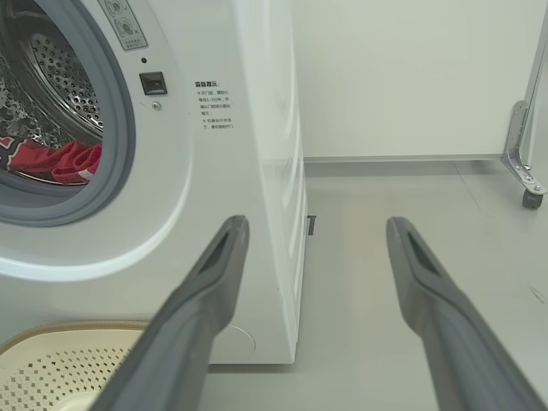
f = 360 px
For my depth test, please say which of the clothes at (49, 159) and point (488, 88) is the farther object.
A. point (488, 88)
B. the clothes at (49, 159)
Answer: A
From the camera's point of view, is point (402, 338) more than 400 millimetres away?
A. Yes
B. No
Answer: A
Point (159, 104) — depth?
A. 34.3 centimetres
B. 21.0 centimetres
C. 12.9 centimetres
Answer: A
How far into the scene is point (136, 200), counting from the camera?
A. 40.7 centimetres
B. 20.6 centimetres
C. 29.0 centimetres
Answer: A
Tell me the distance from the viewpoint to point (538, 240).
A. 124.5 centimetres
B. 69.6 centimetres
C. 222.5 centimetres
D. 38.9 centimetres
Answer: B
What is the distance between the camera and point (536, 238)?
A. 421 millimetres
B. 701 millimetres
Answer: B
